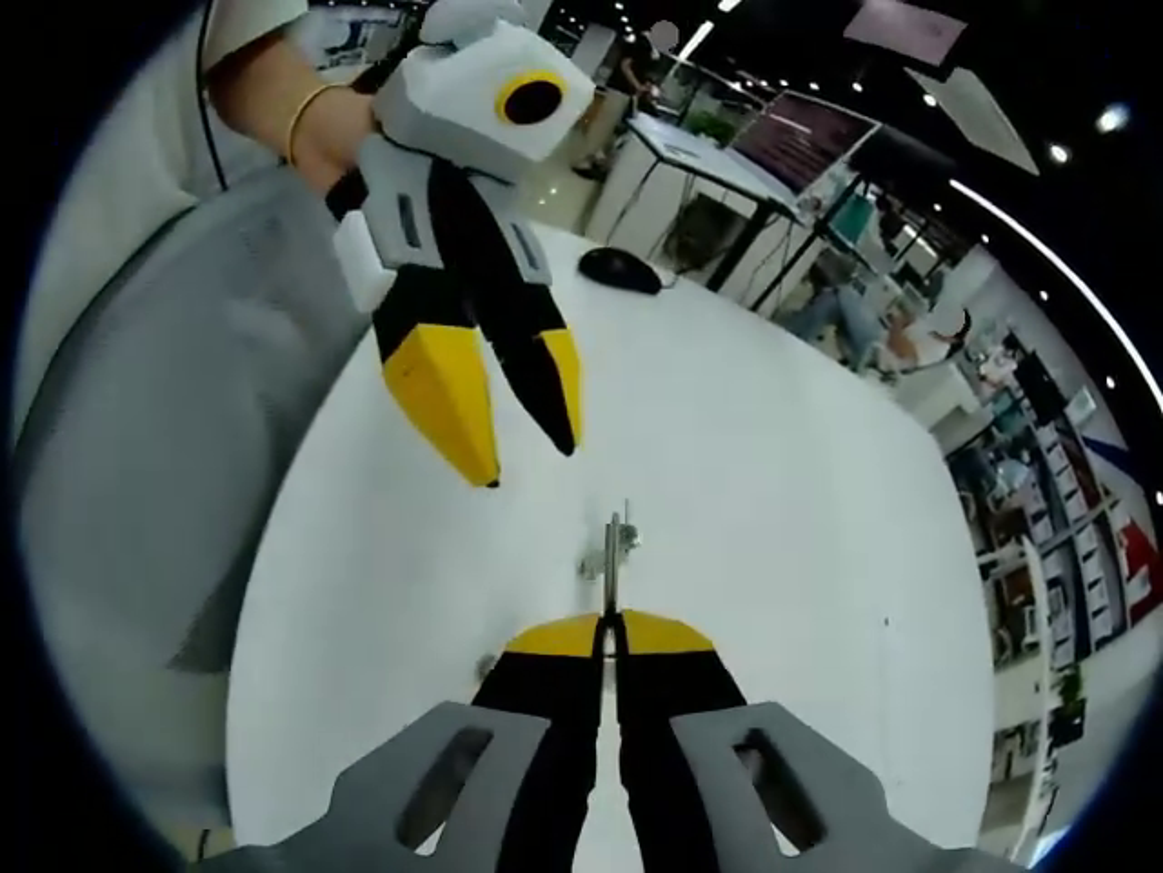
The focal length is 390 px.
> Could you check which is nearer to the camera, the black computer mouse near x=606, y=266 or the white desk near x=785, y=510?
the white desk
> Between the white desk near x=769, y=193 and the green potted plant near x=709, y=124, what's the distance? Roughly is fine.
~2.81 m
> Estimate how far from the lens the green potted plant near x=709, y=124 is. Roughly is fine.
~2.20 m
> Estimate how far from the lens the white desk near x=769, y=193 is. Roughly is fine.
~0.48 m
